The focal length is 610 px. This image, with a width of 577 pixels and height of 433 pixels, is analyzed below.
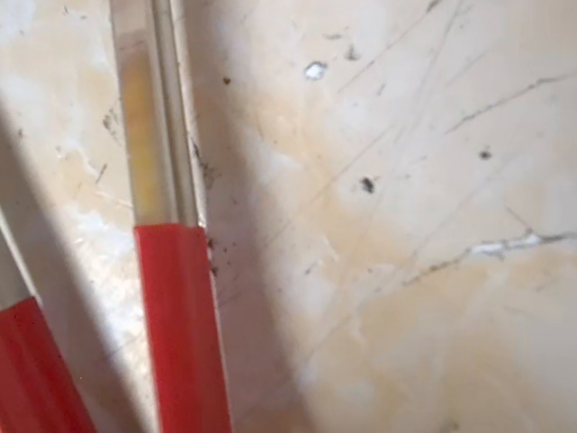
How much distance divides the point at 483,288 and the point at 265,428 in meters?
0.04

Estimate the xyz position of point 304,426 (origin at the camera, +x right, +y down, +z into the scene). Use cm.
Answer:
(0.2, 3.5, 11.1)

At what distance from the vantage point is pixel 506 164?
0.350ft

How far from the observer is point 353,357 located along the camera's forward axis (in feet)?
0.36

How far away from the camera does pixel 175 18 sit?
0.12 metres

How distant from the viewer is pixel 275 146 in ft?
0.38

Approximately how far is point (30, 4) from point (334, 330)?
0.09 meters

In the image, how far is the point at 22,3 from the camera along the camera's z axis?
0.425 feet

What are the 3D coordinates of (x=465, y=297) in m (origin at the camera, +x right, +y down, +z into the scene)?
(0.028, 0.012, 0.107)

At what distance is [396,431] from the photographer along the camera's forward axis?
0.11m

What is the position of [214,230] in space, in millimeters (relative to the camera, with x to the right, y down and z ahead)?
(-15, 2, 117)

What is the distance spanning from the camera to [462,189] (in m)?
0.11

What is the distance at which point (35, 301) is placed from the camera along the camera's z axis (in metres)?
0.12

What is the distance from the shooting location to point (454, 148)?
10.8 cm

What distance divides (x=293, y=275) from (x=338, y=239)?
1.0 cm

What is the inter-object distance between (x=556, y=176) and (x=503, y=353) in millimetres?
28
